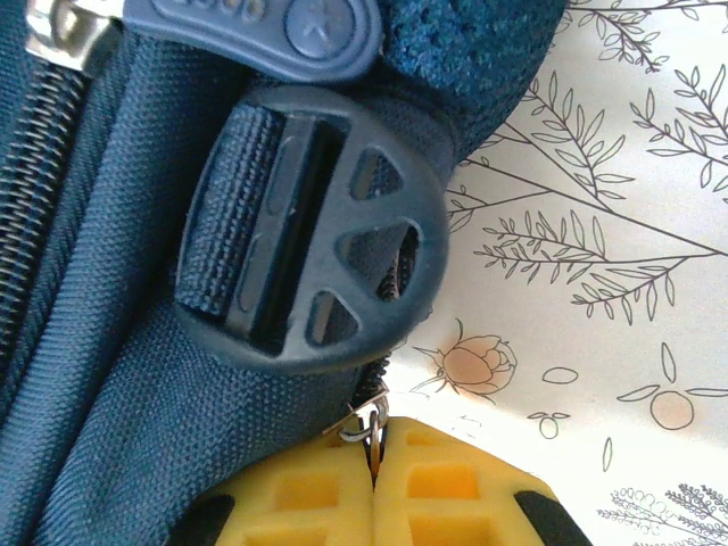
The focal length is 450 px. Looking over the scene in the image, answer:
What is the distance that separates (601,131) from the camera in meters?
0.11

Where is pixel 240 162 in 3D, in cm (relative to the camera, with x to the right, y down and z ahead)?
(-1.8, -1.6, 6.4)

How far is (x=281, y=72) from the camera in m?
0.06

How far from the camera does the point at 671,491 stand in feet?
0.34

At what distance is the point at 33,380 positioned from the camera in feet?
0.22

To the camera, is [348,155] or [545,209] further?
[545,209]

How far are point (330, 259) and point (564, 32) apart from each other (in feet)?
0.32

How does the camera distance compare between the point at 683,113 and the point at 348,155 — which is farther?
the point at 683,113

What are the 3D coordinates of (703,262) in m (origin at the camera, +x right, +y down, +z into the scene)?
(0.079, -0.002, 0.103)

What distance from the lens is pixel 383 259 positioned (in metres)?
0.07

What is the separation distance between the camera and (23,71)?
0.217 ft

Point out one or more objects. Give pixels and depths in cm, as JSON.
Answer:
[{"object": "round plastic strap buckle", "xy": [307, 239], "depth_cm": 6.5}, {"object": "zipper track", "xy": [34, 148], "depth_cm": 6.5}]

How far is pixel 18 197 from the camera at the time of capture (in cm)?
6.5

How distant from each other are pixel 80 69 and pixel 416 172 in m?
0.05

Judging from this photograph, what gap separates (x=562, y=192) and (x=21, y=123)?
0.11m

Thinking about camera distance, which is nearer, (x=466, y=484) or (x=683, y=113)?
(x=466, y=484)

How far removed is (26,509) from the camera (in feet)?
0.21
